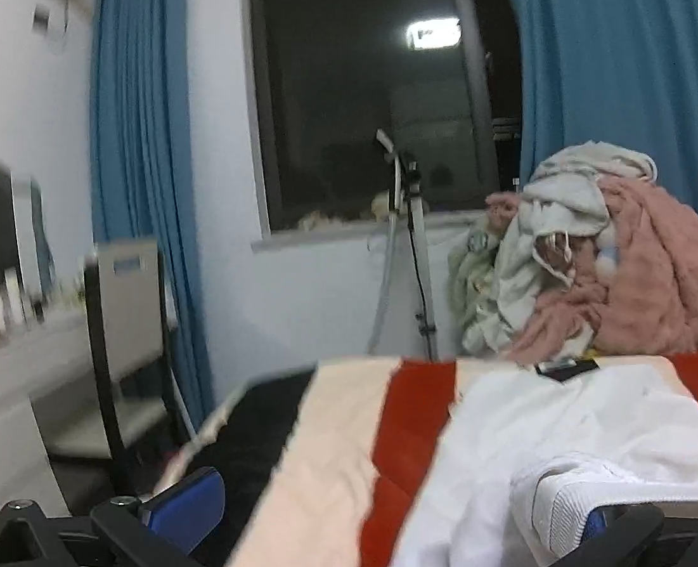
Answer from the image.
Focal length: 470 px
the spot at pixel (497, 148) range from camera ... 6 ft
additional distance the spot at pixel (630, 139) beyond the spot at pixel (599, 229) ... 1 ft
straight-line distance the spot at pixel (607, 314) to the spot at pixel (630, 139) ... 3 ft
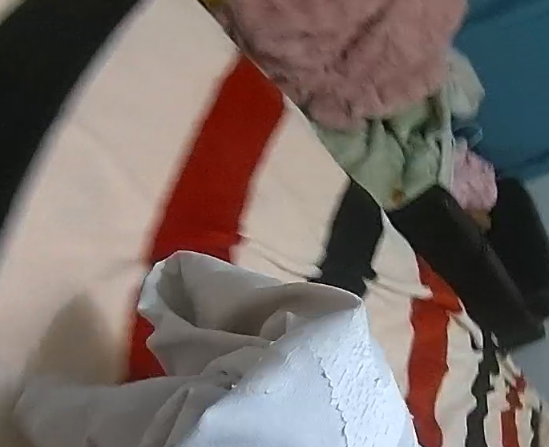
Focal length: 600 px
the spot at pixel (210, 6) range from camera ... 4 ft
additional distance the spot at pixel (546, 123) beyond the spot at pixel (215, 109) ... 4 ft
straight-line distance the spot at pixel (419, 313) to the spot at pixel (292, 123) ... 1 ft
